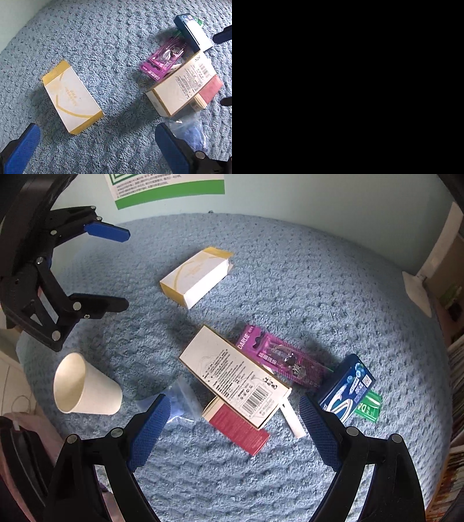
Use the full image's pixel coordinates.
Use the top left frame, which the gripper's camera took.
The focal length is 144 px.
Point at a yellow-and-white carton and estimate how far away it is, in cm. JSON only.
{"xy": [72, 96], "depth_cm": 22.5}
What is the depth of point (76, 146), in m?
0.23
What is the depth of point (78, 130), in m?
0.22
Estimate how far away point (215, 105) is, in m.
0.20
